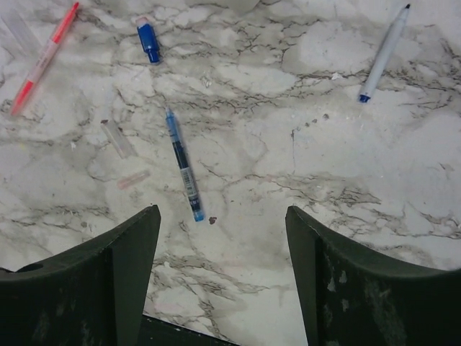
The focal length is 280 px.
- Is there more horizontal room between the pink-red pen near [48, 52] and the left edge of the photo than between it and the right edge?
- No
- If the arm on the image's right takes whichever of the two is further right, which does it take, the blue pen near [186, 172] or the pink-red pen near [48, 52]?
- The blue pen
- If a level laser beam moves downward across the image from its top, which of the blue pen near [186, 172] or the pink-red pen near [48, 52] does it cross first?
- The pink-red pen
